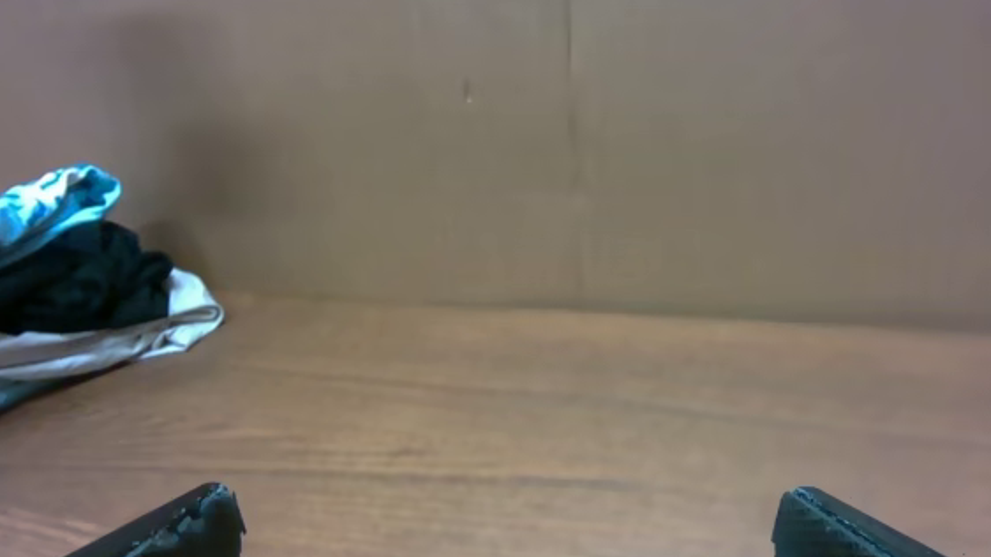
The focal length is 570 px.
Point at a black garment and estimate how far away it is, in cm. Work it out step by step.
Pixel: (85, 284)
Edges: (54, 239), (63, 332)
Size in the image = sqrt((63 - 54)^2 + (332 - 239)^2) = 93 px
True size ≈ 9.8 cm
Distance = focal length * true size / size in the image = 570 * 9.8 / 93 = 60.1 cm
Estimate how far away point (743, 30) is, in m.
0.477
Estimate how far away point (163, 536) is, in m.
0.074
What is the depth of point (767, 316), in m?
0.600
